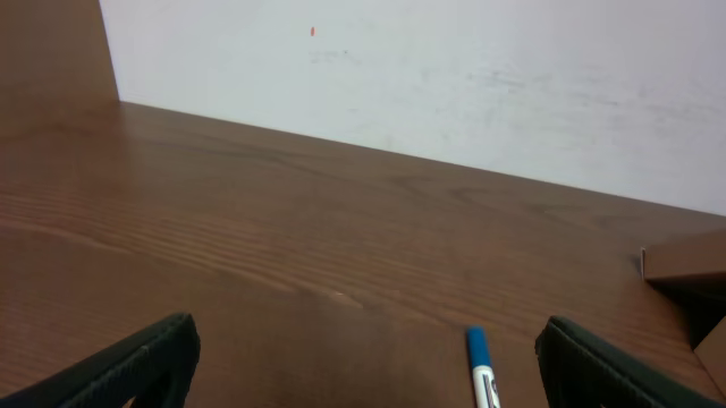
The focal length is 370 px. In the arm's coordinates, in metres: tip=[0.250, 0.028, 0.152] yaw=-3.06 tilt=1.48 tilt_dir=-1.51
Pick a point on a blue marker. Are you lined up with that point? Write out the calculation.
Blue marker: at (482, 374)
Where the gripper would land if it went straight down: below the image
Error right in the image ≈ 0.106 m
Error up in the image ≈ 0.098 m
Image right, in the arm's axes = (cos(yaw), sin(yaw)) = (cos(-3.06), sin(-3.06)) = (-0.997, -0.082)
Image up, in the arm's axes = (-sin(yaw), cos(yaw)) = (0.082, -0.997)
Move = error right × image right + error up × image up = 0.106 × (-0.997, -0.082) + 0.098 × (0.082, -0.997) = (-0.098, -0.106) m
Target = tip + move = (0.250, 0.028) + (-0.098, -0.106) = (0.152, -0.078) m
Length of the move = √((-0.098)² + (-0.106)²) = 0.144 m
Lined up (within 0.02 m)? 0.144 ≥ 0.02, so no
